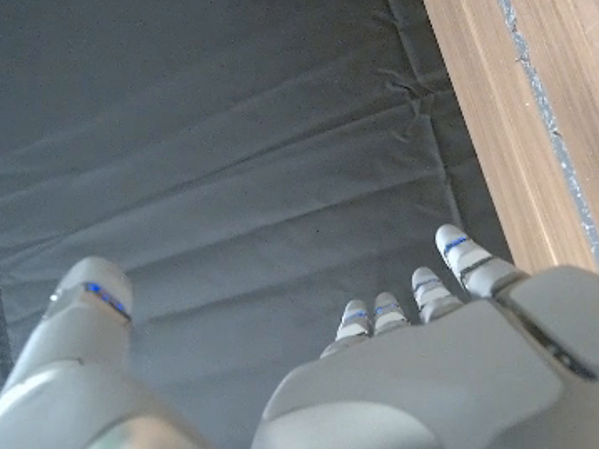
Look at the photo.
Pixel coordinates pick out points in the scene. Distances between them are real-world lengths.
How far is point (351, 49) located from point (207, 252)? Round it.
Close to 37 cm.
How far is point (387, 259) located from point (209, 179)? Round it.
Close to 31 cm.
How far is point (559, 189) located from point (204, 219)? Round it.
Close to 52 cm.
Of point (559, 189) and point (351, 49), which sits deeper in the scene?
Point (351, 49) sits farther back.
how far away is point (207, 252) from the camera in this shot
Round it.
Roughly 64 cm from the viewpoint.
